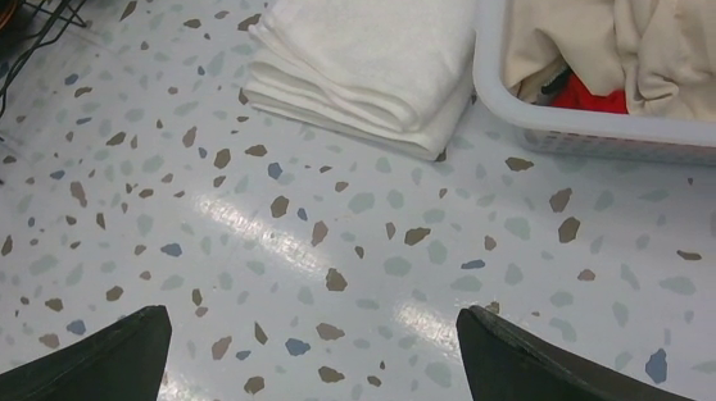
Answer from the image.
**The white towel @ (366, 39) - right of the hand or not?**
Yes

**Project the fingertip-to-white towel @ (366, 39) vector onto the approach axis: how long is it (centimeters)?**
30.4 centimeters

